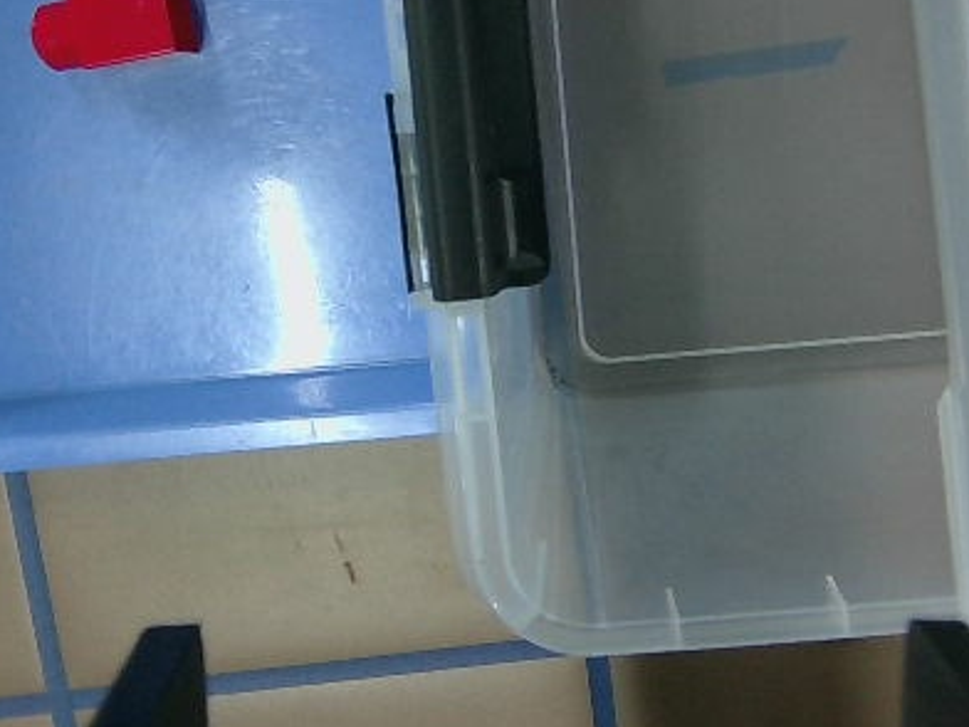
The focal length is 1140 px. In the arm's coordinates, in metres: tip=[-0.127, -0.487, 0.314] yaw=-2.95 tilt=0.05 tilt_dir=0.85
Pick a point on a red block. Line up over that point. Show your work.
Red block: pixel (134, 18)
Where the gripper would land: (535, 257)
Offset right in the image ≈ -0.152 m
Offset up in the image ≈ 0.098 m
Image right, in the arm's axes = (cos(yaw), sin(yaw)) = (cos(-2.95), sin(-2.95)) = (-0.982, -0.190)
Image up, in the arm's axes = (-sin(yaw), cos(yaw)) = (0.190, -0.982)
Move = offset right · image right + offset up · image up = -0.152 · (-0.982, -0.190) + 0.098 · (0.190, -0.982) = (0.168, -0.067) m
Target = tip + move = (-0.127, -0.487) + (0.168, -0.067) = (0.041, -0.554) m
Length of the move = √(0.168² + (-0.067)²) = 0.181 m
Already lined up (within 0.02 m)? 0.181 ≥ 0.02, so no
